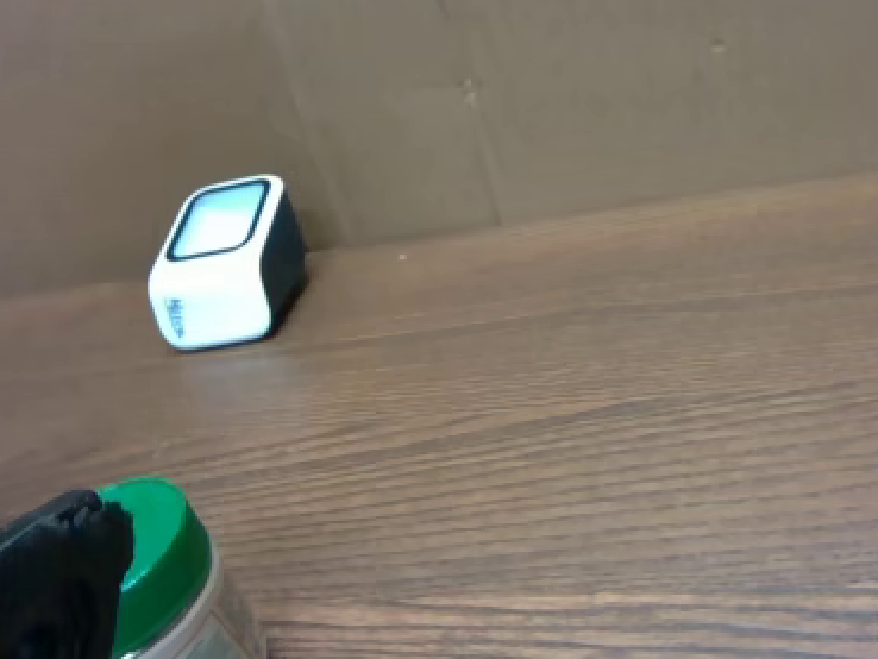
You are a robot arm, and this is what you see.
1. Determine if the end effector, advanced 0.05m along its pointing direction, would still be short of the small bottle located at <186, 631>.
yes
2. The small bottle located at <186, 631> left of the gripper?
yes
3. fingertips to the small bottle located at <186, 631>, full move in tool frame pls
left: 0.112m; down: 0.151m; forward: 0.107m
